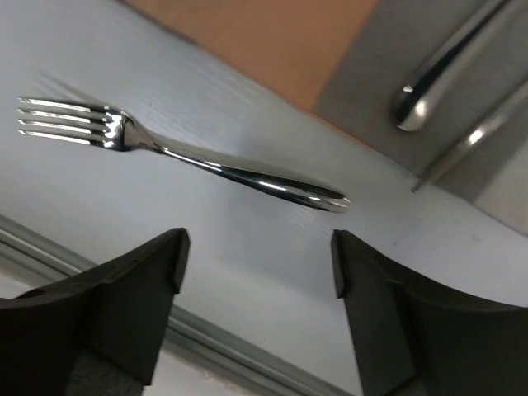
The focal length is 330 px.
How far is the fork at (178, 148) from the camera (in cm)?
19.6
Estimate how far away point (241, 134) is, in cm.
18.3
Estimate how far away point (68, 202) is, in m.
0.22
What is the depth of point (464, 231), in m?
0.19
